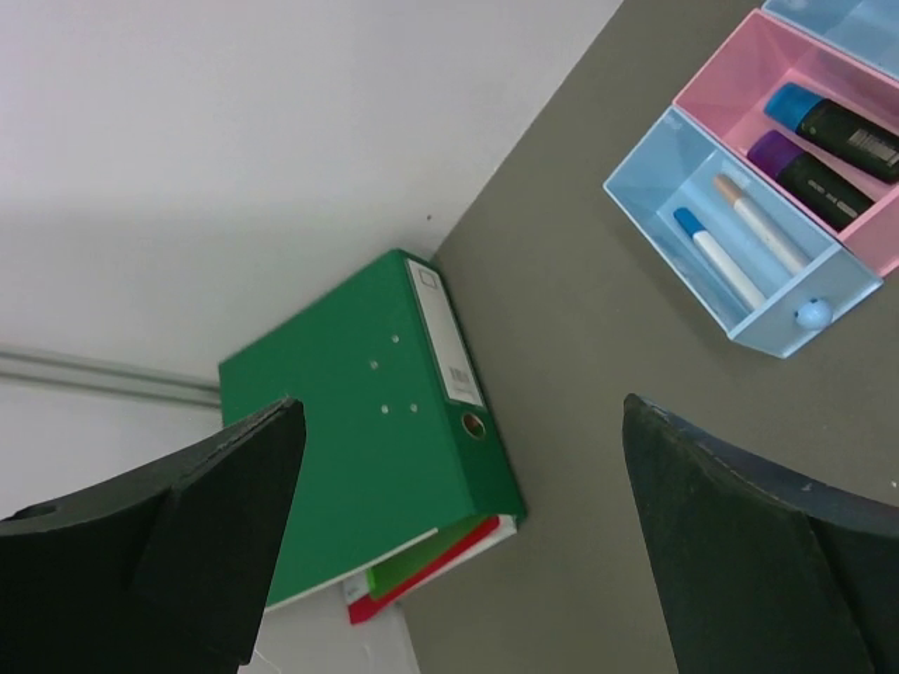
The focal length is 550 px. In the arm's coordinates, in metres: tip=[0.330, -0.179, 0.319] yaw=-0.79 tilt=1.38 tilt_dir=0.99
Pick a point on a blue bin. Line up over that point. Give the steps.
Blue bin: pixel (860, 28)
Going straight down, the gripper lands at: (824, 503)
Gap right in the picture: about 0.100 m
Gap up in the picture: about 0.302 m
Picture right, in the arm's axes = (cos(yaw), sin(yaw)) = (cos(-0.79), sin(-0.79)) = (0.704, -0.710)
Picture up, in the arm's axes = (-sin(yaw), cos(yaw)) = (0.710, 0.704)
Move = gap right * picture right + gap up * picture up = 0.100 * (0.704, -0.710) + 0.302 * (0.710, 0.704) = (0.285, 0.142) m
Goal = tip + move = (0.330, -0.179) + (0.285, 0.142) = (0.615, -0.037) m
Distance to move = sqrt(0.285^2 + 0.142^2) = 0.318 m
Lined up before moving (within 0.02 m)? 0.318 >= 0.02, so no
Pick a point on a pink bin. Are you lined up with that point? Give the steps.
Pink bin: pixel (766, 55)
Going straight down, the gripper lands at: (824, 503)
Gap right in the picture: about 0.051 m (as if seen from straight overhead; perspective puts the point's pixel left of the landing spot)
Gap up in the picture: about 0.297 m
Picture right, in the arm's axes = (cos(yaw), sin(yaw)) = (cos(-0.79), sin(-0.79)) = (0.704, -0.710)
Picture up, in the arm's axes = (-sin(yaw), cos(yaw)) = (0.710, 0.704)
Move = gap right * picture right + gap up * picture up = 0.051 * (0.704, -0.710) + 0.297 * (0.710, 0.704) = (0.247, 0.173) m
Goal = tip + move = (0.330, -0.179) + (0.247, 0.173) = (0.577, -0.006) m
Distance to move = sqrt(0.247^2 + 0.173^2) = 0.302 m
Lined up (within 0.02 m)? 0.302 >= 0.02, so no
